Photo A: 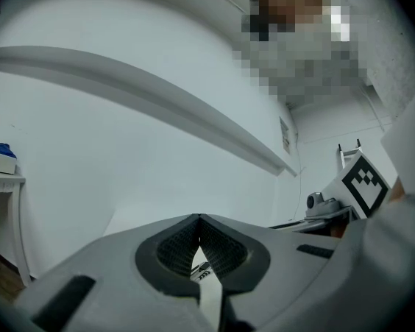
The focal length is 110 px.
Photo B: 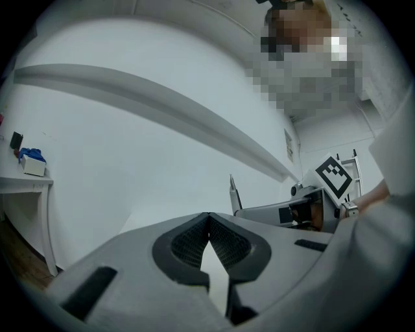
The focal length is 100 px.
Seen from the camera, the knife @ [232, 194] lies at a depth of 0.165m.
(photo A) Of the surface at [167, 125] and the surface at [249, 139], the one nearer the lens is the surface at [167, 125].
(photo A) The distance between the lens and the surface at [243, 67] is 1.096m.
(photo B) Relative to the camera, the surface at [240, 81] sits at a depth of 0.921m.
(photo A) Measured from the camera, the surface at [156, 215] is 0.564m away.
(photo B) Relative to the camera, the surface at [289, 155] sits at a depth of 1.384m.
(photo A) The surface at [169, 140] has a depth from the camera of 0.651m.
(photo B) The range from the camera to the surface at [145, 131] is 0.532m.
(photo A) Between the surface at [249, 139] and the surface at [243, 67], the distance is 1.015m.
